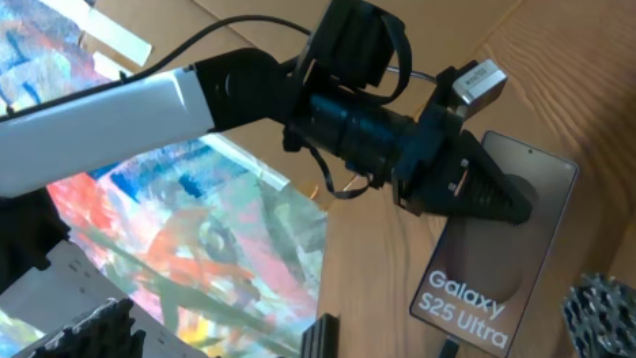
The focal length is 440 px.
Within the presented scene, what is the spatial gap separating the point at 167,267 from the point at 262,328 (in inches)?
12.14

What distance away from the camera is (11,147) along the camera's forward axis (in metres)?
0.320

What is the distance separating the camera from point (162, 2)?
2.583 feet

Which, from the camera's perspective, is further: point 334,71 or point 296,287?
point 296,287

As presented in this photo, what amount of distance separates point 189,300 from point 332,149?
38.45 inches

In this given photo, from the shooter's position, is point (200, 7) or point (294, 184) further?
point (294, 184)

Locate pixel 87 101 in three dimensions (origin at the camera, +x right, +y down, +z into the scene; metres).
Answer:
(-0.166, -0.056, 0.321)

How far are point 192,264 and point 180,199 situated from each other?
0.195m

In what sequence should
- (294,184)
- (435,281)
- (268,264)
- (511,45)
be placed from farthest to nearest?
(268,264)
(294,184)
(511,45)
(435,281)

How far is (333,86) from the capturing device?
14.41 inches

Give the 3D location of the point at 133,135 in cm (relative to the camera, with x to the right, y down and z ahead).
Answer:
(-13.7, -3.3, 33.2)

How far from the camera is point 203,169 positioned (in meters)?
0.990

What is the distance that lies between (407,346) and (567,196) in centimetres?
24.3

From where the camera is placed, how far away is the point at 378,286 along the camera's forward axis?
23.52 inches

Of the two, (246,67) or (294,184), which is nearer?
(246,67)

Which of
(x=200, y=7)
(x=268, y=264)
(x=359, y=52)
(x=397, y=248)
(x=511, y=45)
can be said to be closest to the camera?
(x=359, y=52)

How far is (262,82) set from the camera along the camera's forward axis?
33.3 centimetres

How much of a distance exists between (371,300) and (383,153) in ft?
1.026

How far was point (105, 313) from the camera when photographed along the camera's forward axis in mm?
91

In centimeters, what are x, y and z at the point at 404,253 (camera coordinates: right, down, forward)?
(11.6, 9.9, 59.0)

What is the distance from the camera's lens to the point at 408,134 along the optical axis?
0.341 metres

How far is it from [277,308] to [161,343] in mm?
783

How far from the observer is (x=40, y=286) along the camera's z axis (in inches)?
14.07
